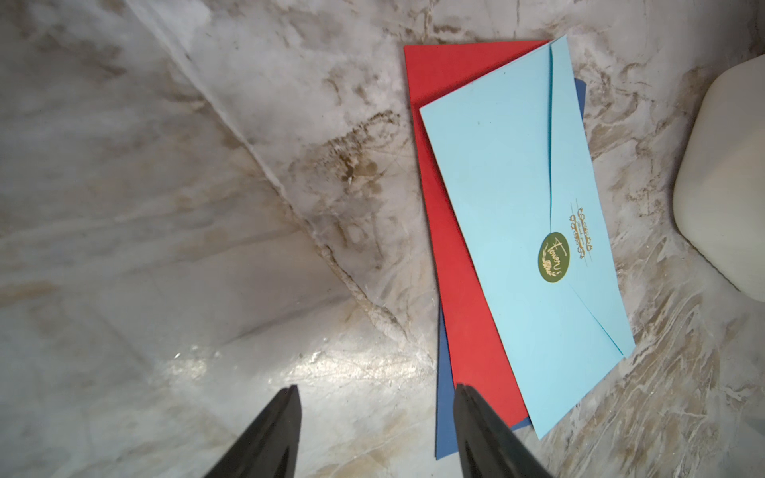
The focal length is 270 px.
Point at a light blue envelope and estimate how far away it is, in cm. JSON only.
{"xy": [506, 130], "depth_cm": 15.9}
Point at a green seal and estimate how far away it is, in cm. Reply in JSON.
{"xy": [554, 251], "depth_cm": 18.3}
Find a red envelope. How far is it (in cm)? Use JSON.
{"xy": [442, 67], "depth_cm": 14.0}
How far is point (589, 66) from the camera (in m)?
0.179
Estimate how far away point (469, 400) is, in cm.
8.3
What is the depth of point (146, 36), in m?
0.098
